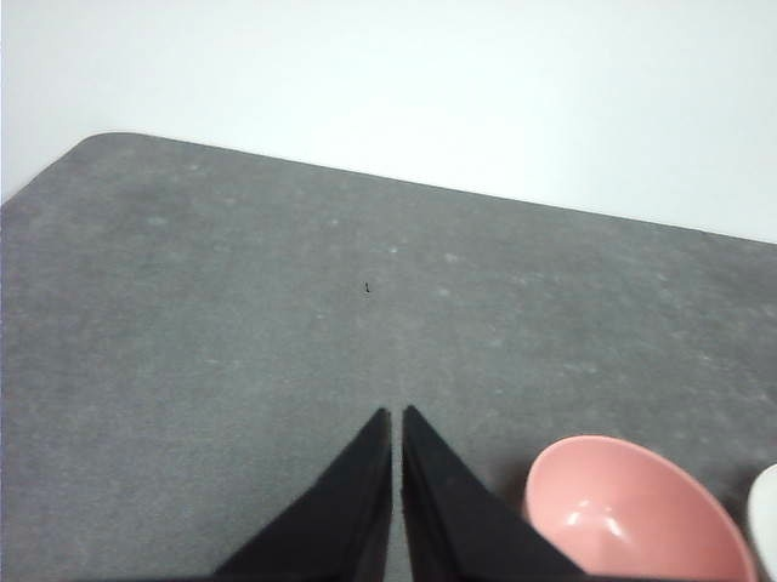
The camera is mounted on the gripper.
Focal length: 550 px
Please tell me how far I should go up or down in the tool frame to center on the red bowl @ (634, 513). No need to be exact.
Answer: 18 cm down
How far in front of the tool tip does the red bowl @ (634, 513) sit along the gripper's pointing direction, ignoring sideways offset? No need to be exact.
Answer: about 17 cm
Work out how far left or right the red bowl @ (634, 513) is from the claw. No need to be exact.
Answer: 14 cm to the right
